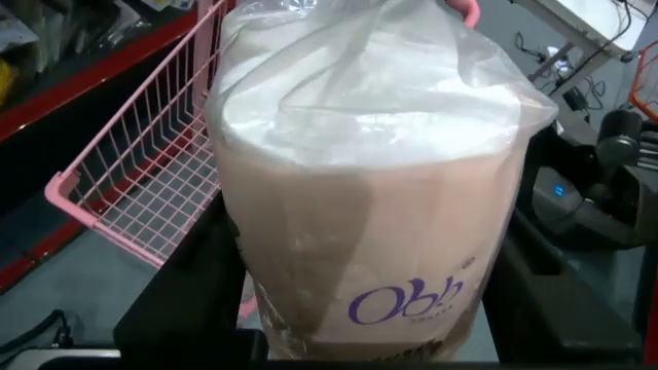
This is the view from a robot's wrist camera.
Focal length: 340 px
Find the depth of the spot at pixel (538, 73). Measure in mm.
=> 1801 mm
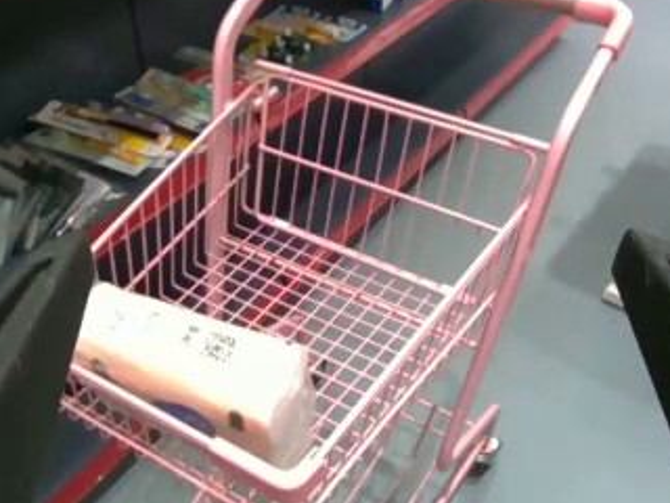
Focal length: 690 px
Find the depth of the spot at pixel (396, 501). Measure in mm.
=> 1271 mm
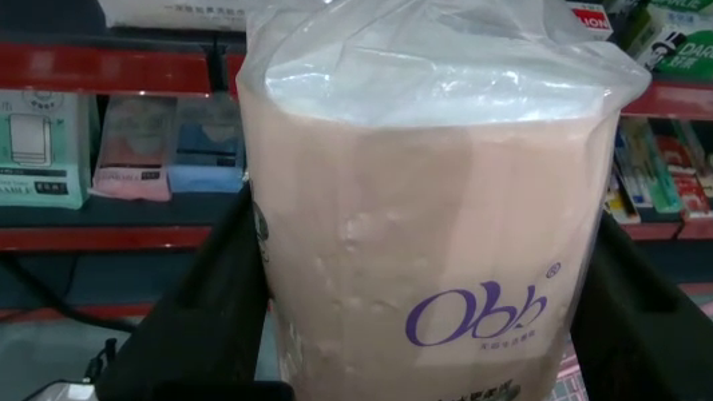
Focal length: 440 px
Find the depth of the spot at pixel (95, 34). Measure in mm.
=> 366 mm
